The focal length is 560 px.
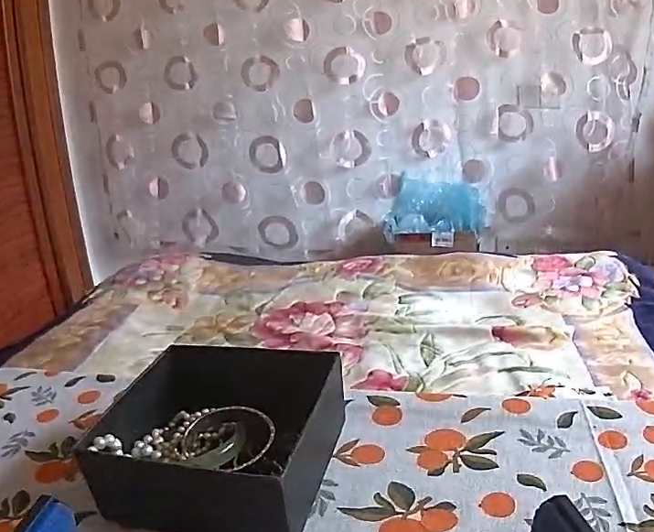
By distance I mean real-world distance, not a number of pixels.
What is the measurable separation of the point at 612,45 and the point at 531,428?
1986 mm

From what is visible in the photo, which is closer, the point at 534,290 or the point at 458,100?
the point at 534,290

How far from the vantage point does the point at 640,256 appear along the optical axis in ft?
6.692

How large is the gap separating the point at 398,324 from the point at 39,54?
6.193ft

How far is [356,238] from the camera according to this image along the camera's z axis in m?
2.255

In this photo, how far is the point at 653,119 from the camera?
6.185 feet

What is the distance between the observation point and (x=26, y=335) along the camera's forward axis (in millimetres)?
1262

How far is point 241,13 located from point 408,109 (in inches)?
29.28

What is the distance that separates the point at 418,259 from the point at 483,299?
26.6cm

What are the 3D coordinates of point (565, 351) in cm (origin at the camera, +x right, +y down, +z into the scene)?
(46.4, 15.3, 101.6)

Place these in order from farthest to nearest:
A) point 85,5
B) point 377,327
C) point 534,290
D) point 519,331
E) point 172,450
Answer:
point 85,5
point 534,290
point 377,327
point 519,331
point 172,450

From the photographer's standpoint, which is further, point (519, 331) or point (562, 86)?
point (562, 86)

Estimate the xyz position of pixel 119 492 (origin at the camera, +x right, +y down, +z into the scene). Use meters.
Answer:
(-0.118, 0.126, 0.286)

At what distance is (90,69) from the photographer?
2.167m

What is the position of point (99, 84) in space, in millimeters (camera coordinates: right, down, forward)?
(-949, -798, 2183)

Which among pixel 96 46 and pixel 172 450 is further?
pixel 96 46

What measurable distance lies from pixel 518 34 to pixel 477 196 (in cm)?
65.0

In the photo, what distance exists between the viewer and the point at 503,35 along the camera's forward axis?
1.911 m

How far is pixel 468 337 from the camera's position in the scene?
1.103 meters

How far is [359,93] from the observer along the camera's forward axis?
2.080 meters

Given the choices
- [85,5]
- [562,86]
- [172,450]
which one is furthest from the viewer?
[85,5]

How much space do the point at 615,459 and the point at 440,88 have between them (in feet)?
6.277

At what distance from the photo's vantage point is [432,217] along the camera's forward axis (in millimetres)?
2096
